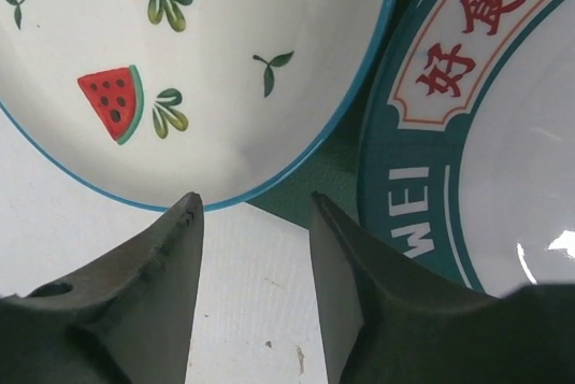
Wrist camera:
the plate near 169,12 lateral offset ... 3.2 centimetres left
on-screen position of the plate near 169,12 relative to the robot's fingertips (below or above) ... above
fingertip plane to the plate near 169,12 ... 6.5 centimetres
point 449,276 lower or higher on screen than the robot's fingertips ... lower
